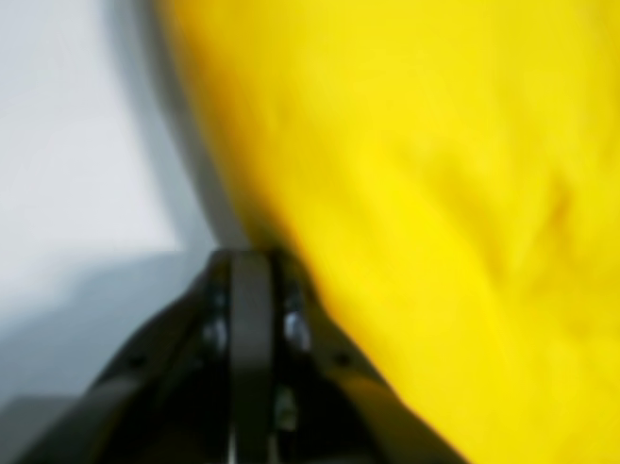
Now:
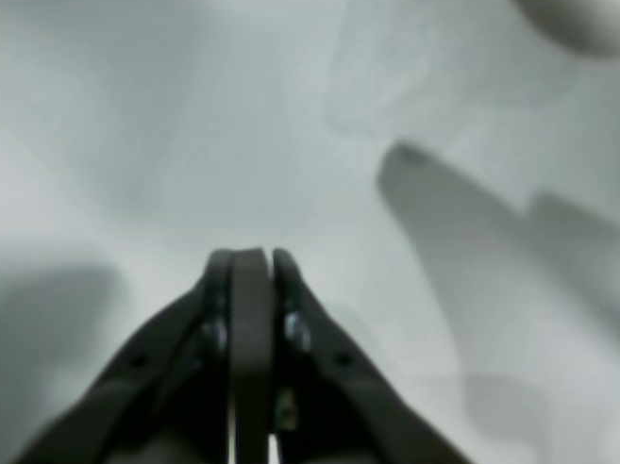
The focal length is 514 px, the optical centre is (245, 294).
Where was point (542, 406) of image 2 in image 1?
out of view
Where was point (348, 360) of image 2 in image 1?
on the gripper
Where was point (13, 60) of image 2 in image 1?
out of view
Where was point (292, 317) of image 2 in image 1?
on the gripper
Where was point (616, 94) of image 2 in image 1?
hidden
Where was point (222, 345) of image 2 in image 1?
on the gripper
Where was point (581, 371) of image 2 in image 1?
out of view
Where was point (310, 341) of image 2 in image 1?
on the gripper
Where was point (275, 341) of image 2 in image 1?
on the gripper
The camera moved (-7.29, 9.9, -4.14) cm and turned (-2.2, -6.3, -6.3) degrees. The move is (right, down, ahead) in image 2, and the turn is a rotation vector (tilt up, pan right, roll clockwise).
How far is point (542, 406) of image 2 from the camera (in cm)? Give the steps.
Same point in image 1: out of view, so can't triangulate
Depth ≈ 16.6 cm
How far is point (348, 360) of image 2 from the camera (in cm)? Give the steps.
Same point in image 1: it moves with the camera, so can't triangulate
Depth ≈ 8.5 cm
